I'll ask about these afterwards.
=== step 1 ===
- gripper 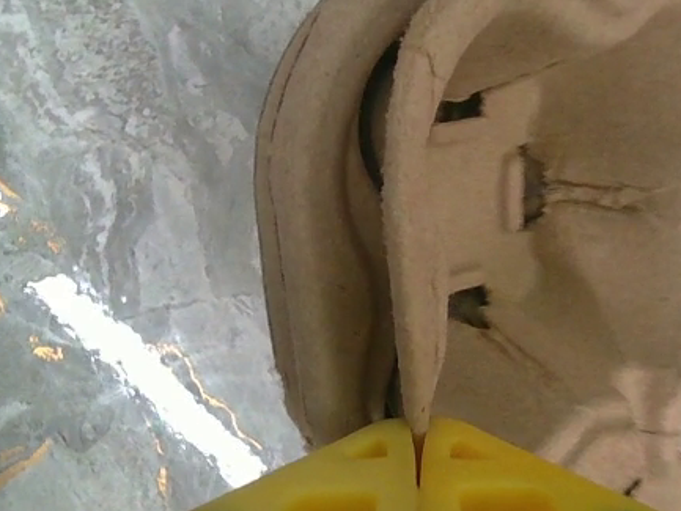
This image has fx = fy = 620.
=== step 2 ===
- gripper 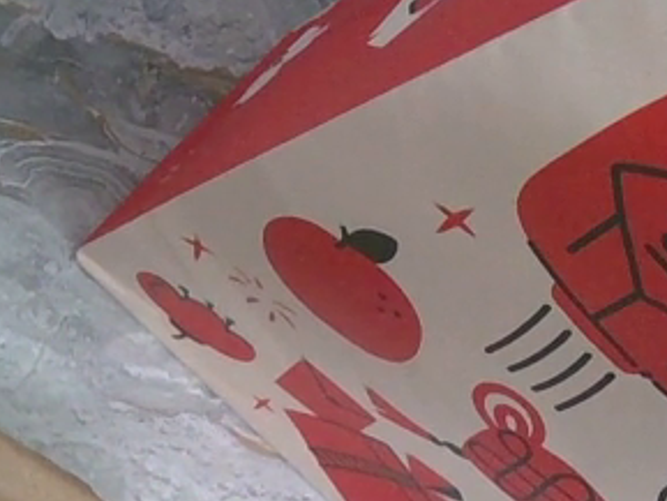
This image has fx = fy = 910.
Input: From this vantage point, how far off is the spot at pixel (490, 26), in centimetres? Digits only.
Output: 12.3
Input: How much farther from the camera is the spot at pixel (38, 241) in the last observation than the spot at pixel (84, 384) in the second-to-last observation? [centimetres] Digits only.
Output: 9.6
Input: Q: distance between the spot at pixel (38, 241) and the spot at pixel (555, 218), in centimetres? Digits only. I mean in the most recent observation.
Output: 17.8
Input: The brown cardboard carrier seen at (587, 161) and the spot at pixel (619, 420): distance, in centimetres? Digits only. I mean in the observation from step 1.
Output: 6.0
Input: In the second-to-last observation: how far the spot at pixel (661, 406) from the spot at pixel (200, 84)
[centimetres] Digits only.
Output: 13.5
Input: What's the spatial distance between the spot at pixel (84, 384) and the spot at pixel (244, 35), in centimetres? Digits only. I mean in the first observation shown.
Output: 9.8
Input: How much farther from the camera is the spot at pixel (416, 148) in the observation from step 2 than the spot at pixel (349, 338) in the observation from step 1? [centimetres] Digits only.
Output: 4.2
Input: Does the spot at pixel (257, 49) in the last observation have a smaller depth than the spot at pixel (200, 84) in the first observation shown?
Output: no
